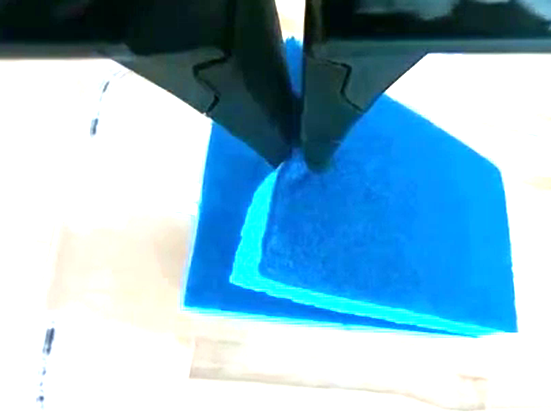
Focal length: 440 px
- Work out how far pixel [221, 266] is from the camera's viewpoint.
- 14.4 centimeters
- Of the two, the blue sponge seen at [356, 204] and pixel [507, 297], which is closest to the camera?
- The blue sponge seen at [356, 204]
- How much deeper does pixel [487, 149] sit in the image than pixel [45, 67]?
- 3.5 centimeters
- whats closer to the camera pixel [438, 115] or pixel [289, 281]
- Pixel [289, 281]
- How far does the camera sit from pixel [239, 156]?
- 14.2 centimeters
